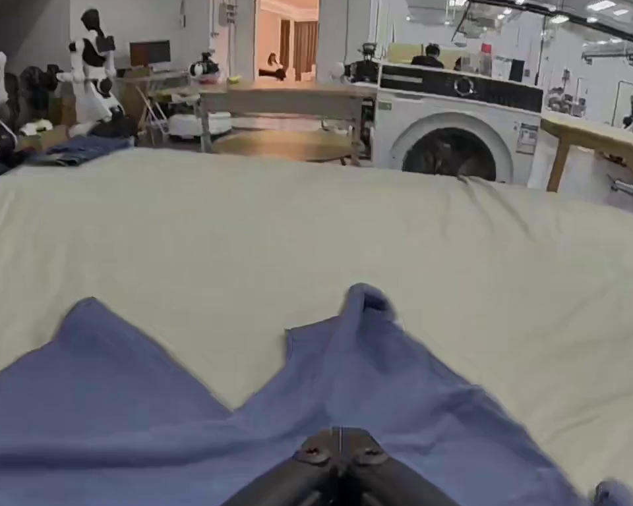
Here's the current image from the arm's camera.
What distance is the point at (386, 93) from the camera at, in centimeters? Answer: About 120.6 centimeters.
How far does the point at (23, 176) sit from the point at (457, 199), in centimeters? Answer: They're about 115.2 centimeters apart.
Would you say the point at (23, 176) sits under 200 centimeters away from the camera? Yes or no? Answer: Yes.
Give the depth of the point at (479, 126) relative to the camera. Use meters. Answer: Close to 1.163 meters.
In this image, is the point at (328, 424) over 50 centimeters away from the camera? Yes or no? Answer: No.
